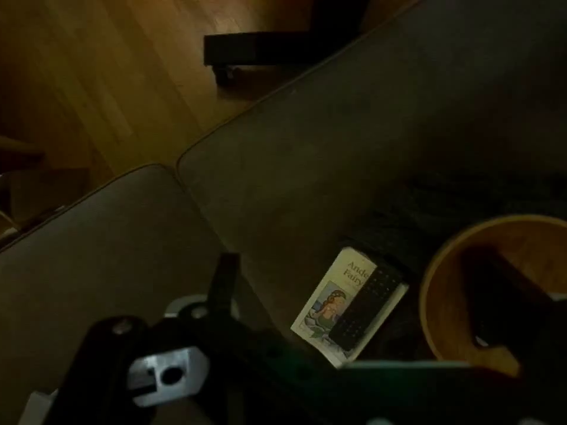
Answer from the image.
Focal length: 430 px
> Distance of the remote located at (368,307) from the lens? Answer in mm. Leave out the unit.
724
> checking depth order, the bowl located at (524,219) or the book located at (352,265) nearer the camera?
bowl
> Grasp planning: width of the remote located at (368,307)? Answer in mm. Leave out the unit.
49
